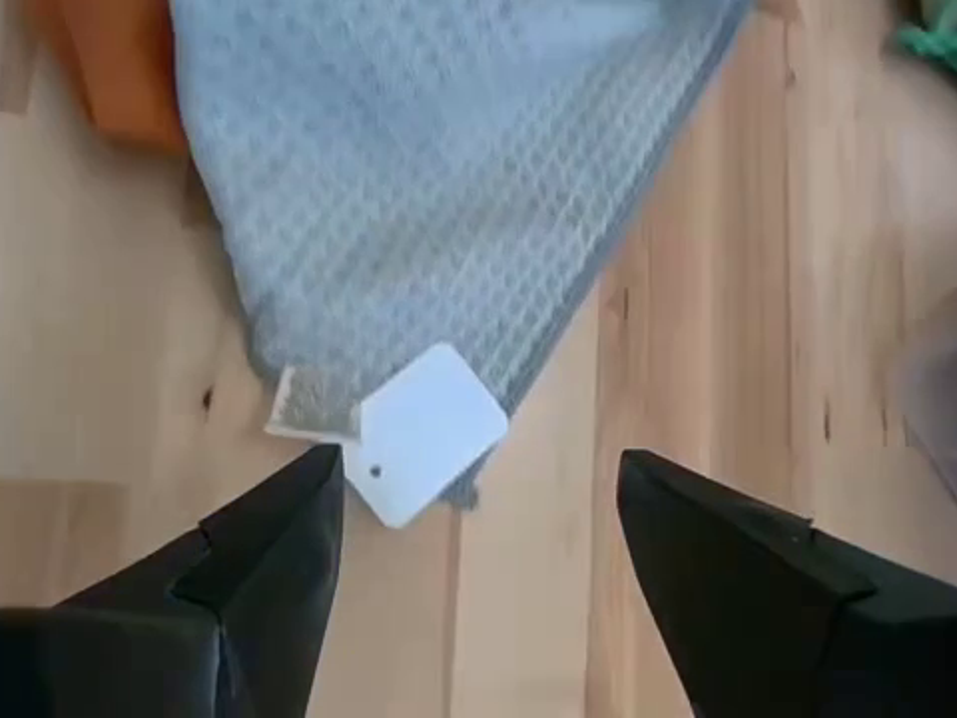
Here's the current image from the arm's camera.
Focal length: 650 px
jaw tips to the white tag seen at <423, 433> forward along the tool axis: 8.1 centimetres
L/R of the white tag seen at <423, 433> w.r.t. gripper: left
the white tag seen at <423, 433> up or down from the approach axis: down
